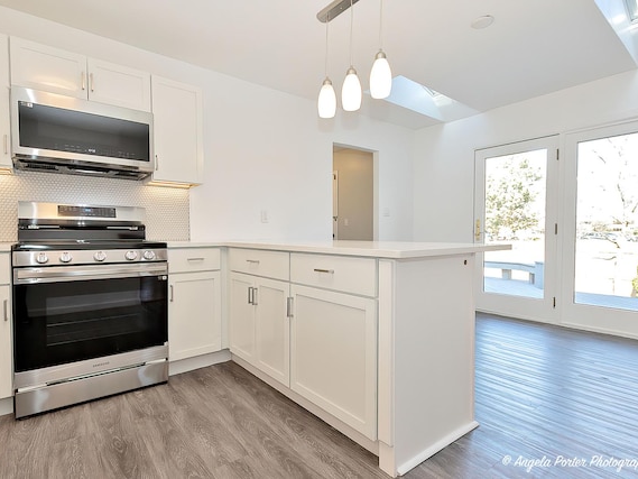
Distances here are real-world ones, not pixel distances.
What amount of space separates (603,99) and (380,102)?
219cm

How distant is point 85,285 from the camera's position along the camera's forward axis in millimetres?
1989

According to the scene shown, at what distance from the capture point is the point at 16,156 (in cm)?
194

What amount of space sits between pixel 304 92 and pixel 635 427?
3.58 metres

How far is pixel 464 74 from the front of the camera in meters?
3.35

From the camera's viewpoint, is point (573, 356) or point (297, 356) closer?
point (297, 356)

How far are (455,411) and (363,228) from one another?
13.6 feet

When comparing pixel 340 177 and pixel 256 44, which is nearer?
pixel 256 44

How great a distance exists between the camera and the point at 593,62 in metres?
3.18

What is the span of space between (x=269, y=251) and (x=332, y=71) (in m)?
1.94

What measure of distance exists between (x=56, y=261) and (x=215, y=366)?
1.34m

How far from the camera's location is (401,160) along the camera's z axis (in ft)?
16.7

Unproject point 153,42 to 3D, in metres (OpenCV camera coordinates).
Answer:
(-1.28, -1.52, 2.59)

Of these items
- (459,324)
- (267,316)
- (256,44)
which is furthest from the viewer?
(256,44)

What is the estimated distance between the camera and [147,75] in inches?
95.7

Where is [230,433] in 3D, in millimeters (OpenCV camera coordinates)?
(-450, 981, 1718)

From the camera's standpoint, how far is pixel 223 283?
8.70 feet

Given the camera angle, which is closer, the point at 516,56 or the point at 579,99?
the point at 516,56

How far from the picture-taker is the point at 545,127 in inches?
154

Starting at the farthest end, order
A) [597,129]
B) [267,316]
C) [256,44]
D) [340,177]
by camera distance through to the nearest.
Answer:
1. [340,177]
2. [597,129]
3. [256,44]
4. [267,316]

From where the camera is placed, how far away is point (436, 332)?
5.26ft

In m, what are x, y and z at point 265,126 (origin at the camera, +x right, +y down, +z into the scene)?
(-0.55, -1.16, 3.48)

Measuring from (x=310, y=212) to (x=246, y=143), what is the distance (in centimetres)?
104
